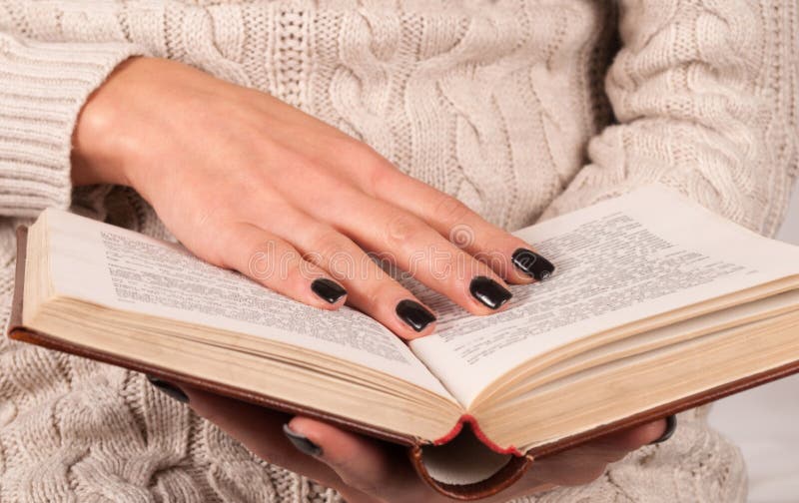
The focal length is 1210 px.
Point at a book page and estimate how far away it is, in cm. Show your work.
Location: (212, 296)
Endpoints: (50, 243), (448, 395)
Span in pixels = √((448 - 50)² + (395 - 243)²) = 426 px
True span ≈ 13.5 cm
Depth = focal length · true span / span in pixels = 1210 · 13.5 / 426 = 38.3 cm
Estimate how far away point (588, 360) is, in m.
0.379
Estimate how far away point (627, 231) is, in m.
0.456
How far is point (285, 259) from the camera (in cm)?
41.0
